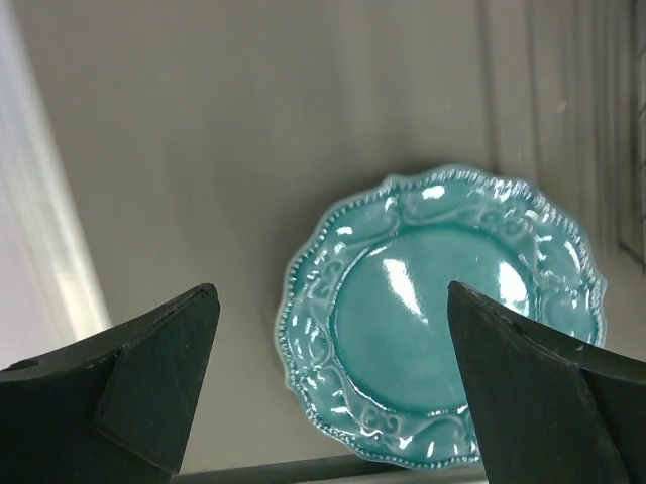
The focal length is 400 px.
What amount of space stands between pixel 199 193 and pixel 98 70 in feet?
0.301

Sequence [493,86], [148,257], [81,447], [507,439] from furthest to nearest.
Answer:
[148,257], [493,86], [507,439], [81,447]

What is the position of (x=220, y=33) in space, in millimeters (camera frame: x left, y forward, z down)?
(62, 225, -120)

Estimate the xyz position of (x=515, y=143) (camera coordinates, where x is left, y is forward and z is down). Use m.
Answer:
(-0.113, 0.236, -0.060)

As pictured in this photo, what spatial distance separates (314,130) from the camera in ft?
0.778

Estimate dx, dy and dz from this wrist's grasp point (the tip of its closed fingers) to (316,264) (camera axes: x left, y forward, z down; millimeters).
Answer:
(8, 86, -6)

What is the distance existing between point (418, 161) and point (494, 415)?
0.542 ft

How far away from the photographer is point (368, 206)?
0.739 ft

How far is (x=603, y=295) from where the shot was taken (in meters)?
0.235

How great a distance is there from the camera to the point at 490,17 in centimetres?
22.0

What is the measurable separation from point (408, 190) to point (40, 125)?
227 mm

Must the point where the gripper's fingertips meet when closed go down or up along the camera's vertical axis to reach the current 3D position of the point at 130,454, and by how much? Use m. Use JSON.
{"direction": "down", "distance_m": 0.028}

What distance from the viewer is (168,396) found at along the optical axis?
106mm

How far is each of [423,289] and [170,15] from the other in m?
0.222

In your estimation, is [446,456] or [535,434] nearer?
[535,434]

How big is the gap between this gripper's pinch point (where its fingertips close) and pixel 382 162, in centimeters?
11.8

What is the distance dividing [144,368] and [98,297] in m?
0.208

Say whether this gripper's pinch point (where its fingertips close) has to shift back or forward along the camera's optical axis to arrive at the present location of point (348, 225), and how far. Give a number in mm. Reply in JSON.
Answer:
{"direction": "forward", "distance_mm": 81}

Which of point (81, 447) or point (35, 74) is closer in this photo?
point (81, 447)

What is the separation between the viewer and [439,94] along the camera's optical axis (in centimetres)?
23.0

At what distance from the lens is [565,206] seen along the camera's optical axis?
24.5 cm

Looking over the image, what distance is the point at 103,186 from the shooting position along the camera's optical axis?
0.248m

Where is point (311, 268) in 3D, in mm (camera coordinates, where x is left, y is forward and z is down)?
(10, 235, 15)

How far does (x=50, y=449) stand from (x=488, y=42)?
25.7 cm

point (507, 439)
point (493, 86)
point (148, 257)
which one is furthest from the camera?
point (148, 257)

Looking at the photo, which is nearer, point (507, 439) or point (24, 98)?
point (507, 439)

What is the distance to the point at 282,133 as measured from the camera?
238mm
